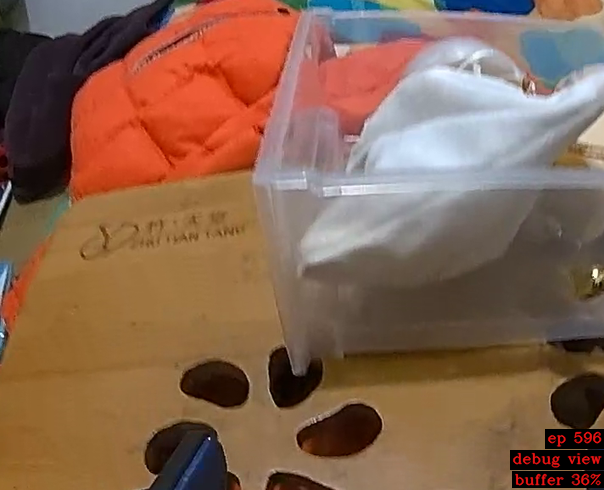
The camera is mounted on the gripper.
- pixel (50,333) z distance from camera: 20.6 centimetres
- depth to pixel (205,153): 33.1 centimetres
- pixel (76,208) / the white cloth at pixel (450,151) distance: 21.9 centimetres
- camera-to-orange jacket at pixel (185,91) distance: 35.0 centimetres
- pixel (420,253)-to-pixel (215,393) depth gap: 3.5 centimetres
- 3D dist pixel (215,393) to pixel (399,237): 8.7 centimetres
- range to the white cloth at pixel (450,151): 13.9 centimetres
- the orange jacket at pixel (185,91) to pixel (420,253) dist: 26.4 centimetres
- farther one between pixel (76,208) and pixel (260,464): Pixel (76,208)
